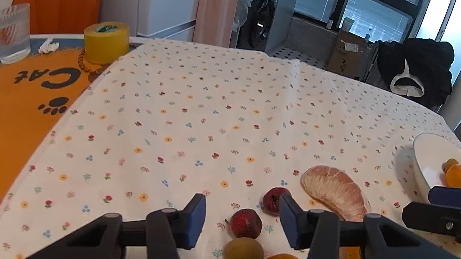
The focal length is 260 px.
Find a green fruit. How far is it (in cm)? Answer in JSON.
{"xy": [244, 252], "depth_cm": 16.9}
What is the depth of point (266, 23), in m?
1.877
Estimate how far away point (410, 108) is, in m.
0.493
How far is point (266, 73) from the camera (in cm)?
43.1
